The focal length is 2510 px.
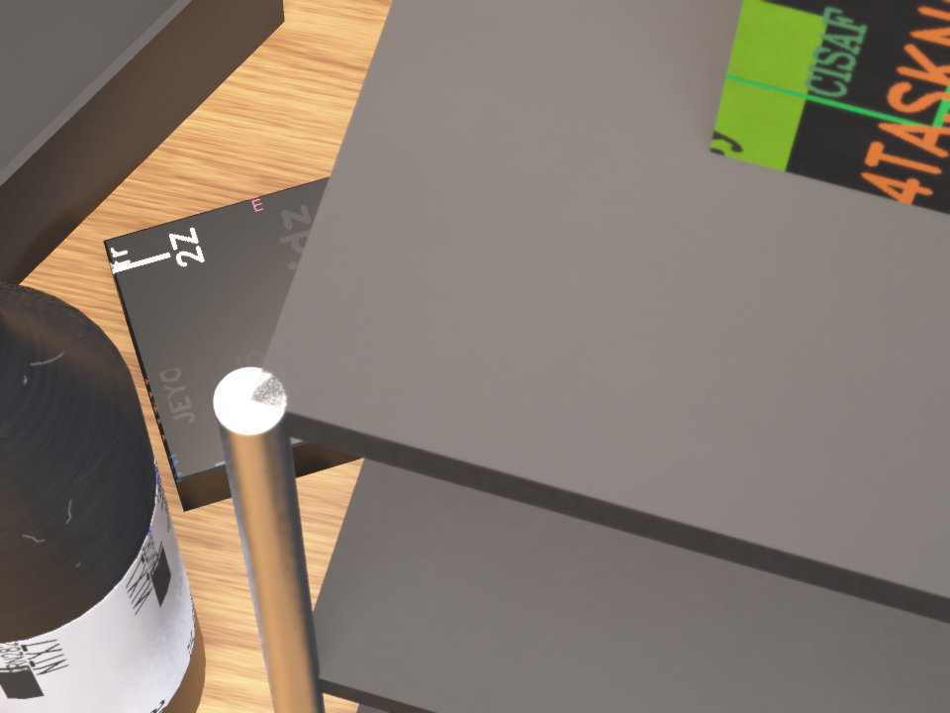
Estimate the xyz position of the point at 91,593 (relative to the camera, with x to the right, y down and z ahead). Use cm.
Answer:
(-8.8, 5.4, 57.6)

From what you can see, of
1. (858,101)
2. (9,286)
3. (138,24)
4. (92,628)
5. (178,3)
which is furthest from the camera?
(138,24)

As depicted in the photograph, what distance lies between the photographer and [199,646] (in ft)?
2.340

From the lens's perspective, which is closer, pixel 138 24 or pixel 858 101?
pixel 858 101

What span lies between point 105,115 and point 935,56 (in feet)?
1.351

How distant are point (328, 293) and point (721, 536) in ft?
0.254

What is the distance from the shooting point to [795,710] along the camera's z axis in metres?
0.558

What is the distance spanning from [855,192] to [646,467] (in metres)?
0.063

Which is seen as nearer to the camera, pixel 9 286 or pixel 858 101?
pixel 858 101

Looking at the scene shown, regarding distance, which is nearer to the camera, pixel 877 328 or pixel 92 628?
pixel 877 328

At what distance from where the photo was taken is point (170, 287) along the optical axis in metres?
0.753

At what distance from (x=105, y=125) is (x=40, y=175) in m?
0.028

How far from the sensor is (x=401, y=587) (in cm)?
56.7

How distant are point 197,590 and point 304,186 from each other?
127 millimetres

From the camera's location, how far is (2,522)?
0.534m

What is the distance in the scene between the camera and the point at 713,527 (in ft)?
1.336

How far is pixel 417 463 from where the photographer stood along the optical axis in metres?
0.418

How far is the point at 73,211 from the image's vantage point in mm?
780

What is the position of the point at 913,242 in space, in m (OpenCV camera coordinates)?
(0.075, -0.020, 0.429)

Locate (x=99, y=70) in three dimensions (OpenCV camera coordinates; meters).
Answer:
(-0.121, -0.092, 0.809)

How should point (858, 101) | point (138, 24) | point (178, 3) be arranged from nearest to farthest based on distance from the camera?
point (858, 101) → point (178, 3) → point (138, 24)

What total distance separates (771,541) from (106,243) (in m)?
0.391

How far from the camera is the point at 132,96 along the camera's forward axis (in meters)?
0.762
